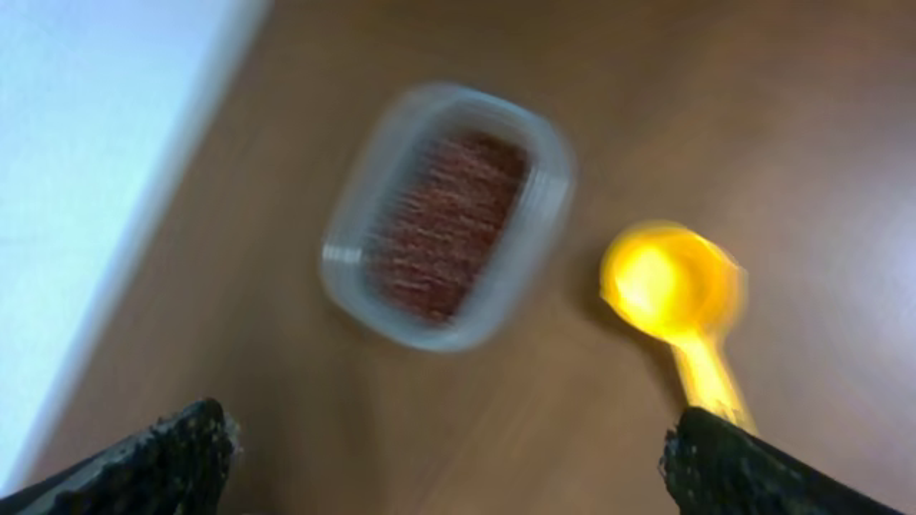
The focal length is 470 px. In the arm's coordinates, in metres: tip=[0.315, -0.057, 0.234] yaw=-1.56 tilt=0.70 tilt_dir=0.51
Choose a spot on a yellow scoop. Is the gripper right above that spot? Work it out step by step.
Yellow scoop: pixel (673, 281)
Where the gripper would land: (588, 364)
Error right in the image ~ 0.056 m
Error up in the image ~ 0.054 m
Image right, in the arm's axes = (cos(yaw), sin(yaw)) = (cos(-1.56), sin(-1.56)) = (0.011, -1.000)
Image up, in the arm's axes = (-sin(yaw), cos(yaw)) = (1.000, 0.011)
Move = error right * image right + error up * image up = 0.056 * (0.011, -1.000) + 0.054 * (1.000, 0.011) = (0.055, -0.055) m
New position = tip + move = (0.315, -0.057) + (0.055, -0.055) = (0.370, -0.112) m
Length of the move = sqrt(0.055**2 + (-0.055)**2) = 0.078 m
Lined up (within 0.02 m)? 0.078 >= 0.02, so no
